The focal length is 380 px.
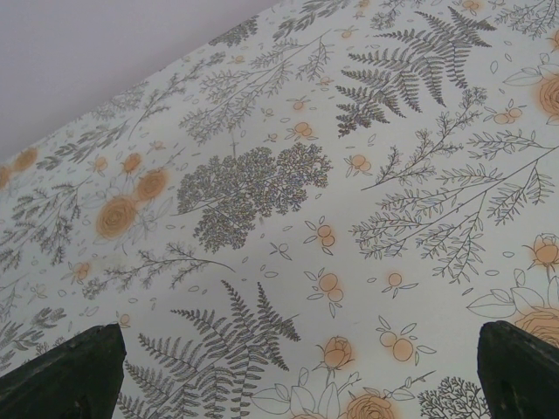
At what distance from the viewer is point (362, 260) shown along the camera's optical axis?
25.0 cm

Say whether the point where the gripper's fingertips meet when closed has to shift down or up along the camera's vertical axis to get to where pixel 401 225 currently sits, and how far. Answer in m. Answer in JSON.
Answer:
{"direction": "up", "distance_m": 0.023}

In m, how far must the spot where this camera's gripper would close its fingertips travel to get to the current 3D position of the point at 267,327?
0.160

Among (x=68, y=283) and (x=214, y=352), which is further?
(x=68, y=283)

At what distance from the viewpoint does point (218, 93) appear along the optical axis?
0.361 meters

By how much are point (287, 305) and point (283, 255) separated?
0.036 metres

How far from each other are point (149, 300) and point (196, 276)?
0.040 meters

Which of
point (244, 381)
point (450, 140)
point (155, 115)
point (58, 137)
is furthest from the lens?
point (58, 137)

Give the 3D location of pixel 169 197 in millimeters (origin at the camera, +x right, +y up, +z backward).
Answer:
(-92, 10, -322)

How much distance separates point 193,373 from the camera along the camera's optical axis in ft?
0.823

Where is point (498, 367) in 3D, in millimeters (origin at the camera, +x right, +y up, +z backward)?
(50, -36, -83)

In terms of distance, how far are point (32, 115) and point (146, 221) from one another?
202 mm

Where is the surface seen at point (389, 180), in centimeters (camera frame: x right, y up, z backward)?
(7.9, 2.1, -26.8)

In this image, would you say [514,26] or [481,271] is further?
[514,26]

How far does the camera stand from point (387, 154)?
27.8 centimetres

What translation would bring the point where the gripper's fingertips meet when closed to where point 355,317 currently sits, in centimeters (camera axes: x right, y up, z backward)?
(4.2, -3.3, -14.0)

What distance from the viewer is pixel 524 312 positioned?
0.680ft

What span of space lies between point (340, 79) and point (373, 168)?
9.6cm

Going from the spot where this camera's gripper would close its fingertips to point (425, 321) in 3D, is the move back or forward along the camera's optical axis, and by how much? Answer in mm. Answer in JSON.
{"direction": "forward", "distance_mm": 126}

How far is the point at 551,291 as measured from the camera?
207 millimetres

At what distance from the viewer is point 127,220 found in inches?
12.85

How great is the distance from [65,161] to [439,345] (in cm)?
37.3

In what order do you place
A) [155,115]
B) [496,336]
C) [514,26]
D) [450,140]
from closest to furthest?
[496,336] < [450,140] < [514,26] < [155,115]

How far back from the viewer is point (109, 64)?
0.391m

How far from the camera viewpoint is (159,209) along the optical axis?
0.320m

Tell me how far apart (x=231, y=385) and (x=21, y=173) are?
1.053 ft

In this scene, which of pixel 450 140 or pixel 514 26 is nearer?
pixel 450 140
